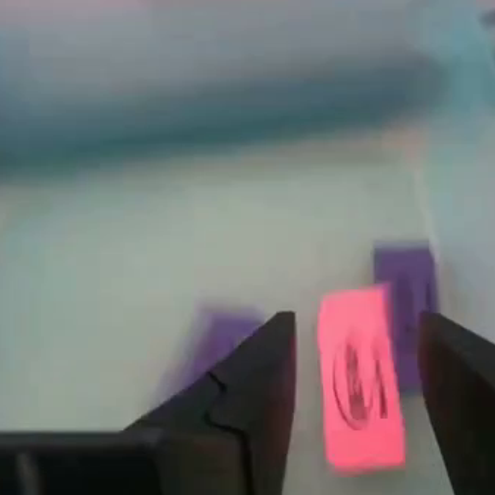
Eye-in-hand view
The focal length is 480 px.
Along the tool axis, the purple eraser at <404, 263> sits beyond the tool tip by five centimetres.
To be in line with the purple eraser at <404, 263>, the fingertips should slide two centimetres to the right.
